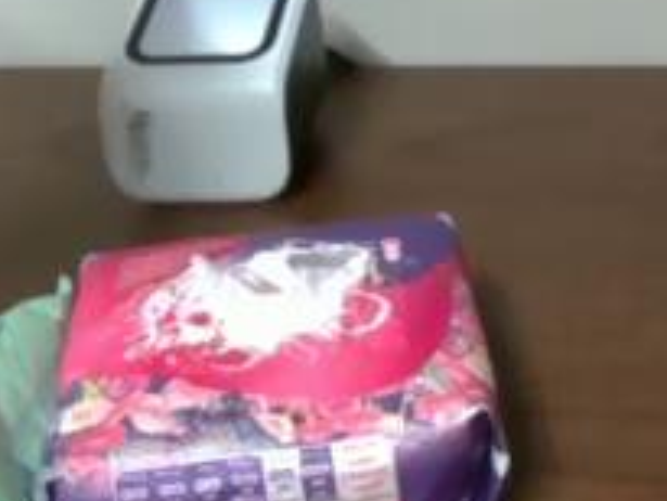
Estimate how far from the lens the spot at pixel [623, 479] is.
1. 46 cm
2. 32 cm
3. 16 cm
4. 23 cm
2.

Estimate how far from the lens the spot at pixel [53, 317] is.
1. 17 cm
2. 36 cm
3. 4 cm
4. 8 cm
2.

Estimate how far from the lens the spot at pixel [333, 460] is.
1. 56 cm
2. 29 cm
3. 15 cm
2.

